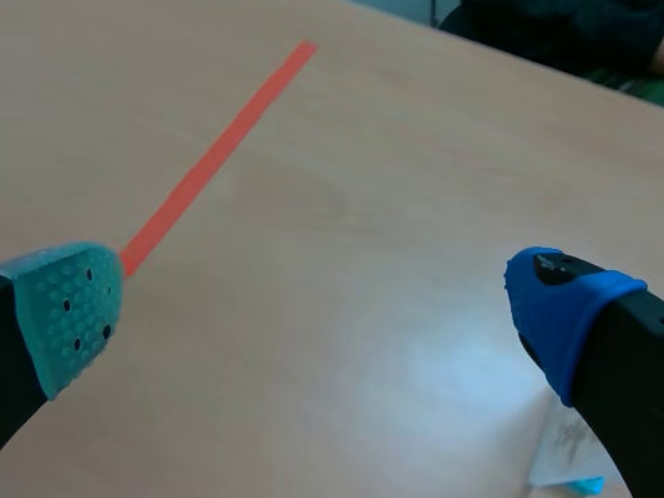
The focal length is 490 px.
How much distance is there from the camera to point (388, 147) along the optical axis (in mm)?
465

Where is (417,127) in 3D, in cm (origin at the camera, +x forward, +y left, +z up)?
(48.1, -8.6, 12.1)

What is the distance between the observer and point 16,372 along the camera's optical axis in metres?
0.088

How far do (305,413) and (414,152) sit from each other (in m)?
0.261

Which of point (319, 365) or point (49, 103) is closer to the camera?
point (319, 365)

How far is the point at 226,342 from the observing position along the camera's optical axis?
357mm

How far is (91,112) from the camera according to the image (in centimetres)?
46.9

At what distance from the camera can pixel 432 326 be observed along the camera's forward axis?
371 millimetres

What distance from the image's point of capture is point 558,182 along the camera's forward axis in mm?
453

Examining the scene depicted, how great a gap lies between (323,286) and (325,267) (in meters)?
0.018

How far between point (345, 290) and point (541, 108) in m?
0.304

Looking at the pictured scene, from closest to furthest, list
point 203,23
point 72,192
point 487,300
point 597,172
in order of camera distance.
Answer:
point 487,300 → point 72,192 → point 597,172 → point 203,23

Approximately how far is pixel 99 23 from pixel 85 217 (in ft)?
0.858

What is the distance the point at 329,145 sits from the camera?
463 mm

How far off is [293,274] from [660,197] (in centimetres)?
35.9

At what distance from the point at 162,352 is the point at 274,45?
0.354 m

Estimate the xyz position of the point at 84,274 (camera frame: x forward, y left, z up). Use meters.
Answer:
(0.102, 0.051, -0.005)

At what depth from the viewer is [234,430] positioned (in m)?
0.326

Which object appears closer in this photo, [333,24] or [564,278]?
[564,278]

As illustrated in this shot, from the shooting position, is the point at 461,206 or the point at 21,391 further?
the point at 461,206

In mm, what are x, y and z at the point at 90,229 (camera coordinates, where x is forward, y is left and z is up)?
(401, 194, 15)

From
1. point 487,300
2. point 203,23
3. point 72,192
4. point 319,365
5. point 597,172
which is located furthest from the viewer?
point 203,23

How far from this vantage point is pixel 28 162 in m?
0.434
